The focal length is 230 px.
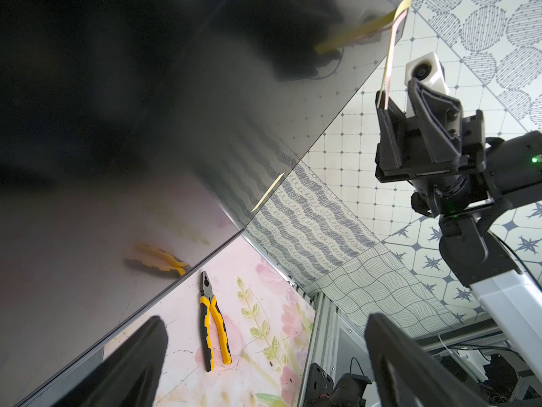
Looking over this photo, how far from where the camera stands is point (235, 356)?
47.1cm

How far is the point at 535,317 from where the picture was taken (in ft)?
0.84

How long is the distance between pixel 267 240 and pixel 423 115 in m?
0.60

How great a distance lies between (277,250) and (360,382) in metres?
0.39

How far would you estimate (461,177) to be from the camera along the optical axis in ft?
0.89

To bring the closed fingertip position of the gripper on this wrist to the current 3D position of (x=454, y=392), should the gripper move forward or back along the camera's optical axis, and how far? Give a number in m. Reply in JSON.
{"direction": "back", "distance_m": 0.037}

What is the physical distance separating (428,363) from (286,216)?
24.37 inches

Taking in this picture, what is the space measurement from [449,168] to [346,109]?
1.075 feet

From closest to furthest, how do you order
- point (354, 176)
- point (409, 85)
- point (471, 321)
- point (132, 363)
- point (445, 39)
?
point (132, 363) < point (409, 85) < point (445, 39) < point (354, 176) < point (471, 321)

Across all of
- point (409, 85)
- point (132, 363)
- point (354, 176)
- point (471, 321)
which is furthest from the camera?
point (471, 321)

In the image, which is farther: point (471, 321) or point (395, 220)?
point (471, 321)

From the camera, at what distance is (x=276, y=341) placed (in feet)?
1.81

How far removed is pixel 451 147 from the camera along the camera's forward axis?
0.679ft

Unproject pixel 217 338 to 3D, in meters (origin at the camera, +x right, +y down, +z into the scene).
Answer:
(-0.109, 0.256, 0.468)

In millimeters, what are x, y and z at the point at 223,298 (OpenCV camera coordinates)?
(-110, 204, 525)

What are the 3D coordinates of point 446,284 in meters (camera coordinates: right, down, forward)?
(0.454, 0.194, 0.601)

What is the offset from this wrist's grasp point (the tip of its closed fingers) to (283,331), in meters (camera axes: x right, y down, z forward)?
(0.031, 0.251, 0.482)

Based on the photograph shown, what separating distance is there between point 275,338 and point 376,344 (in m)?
0.53

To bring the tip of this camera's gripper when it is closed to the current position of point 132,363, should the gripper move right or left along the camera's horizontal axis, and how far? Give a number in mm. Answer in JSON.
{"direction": "left", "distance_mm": 43}

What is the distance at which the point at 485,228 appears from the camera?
26.6 centimetres

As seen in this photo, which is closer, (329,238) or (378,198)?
(378,198)

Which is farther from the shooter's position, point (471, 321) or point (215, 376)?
point (471, 321)

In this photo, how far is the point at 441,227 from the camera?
294mm

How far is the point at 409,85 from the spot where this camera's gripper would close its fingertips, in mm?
216

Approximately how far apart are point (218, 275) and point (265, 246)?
0.25 meters

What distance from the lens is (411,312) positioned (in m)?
0.68

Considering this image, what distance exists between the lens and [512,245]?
51.1 centimetres
